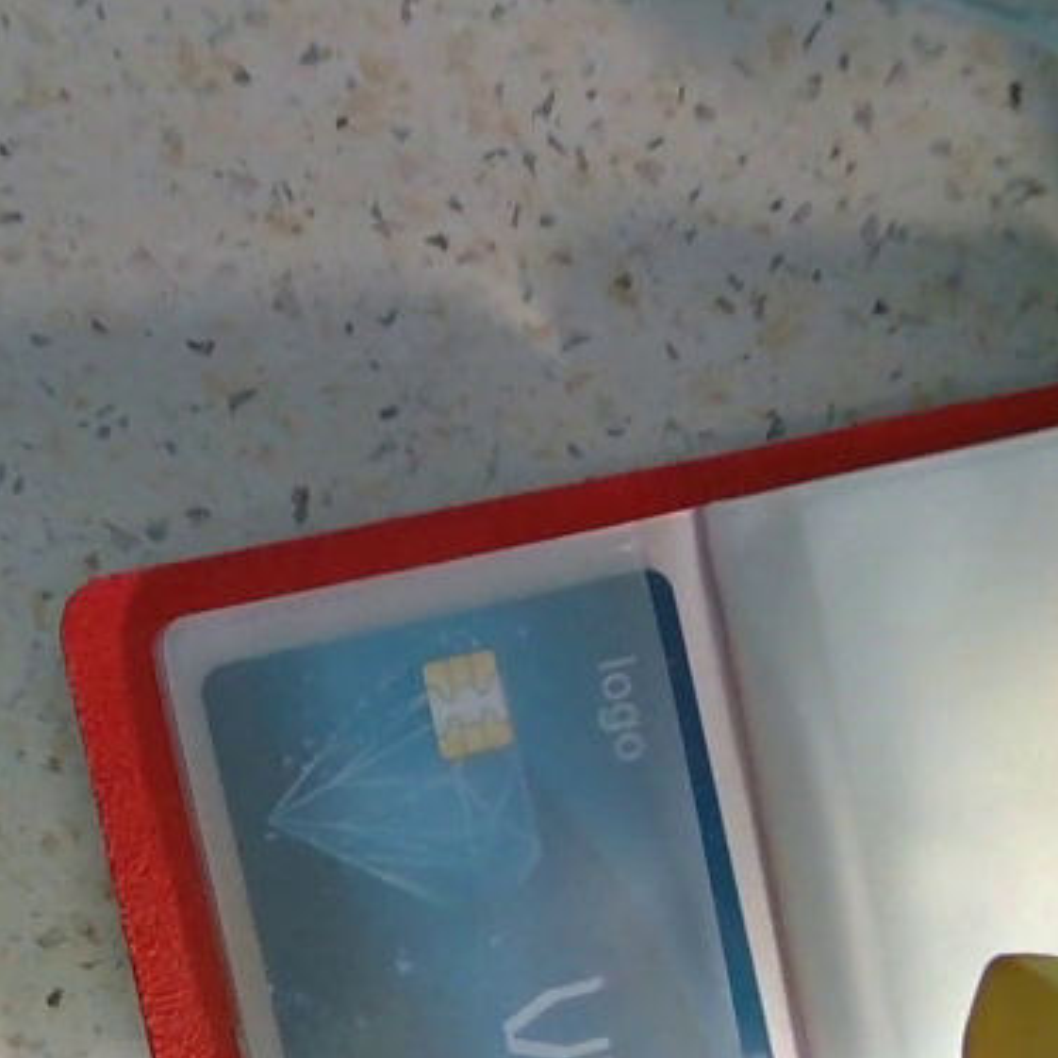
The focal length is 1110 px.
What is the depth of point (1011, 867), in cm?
13.1
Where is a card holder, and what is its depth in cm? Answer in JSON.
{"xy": [108, 779], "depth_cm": 12.4}
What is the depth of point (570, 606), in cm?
12.5
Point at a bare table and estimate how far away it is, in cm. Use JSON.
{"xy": [63, 270], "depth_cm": 12.9}
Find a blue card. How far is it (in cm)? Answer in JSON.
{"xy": [462, 949], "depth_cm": 12.3}
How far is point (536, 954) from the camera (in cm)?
12.3
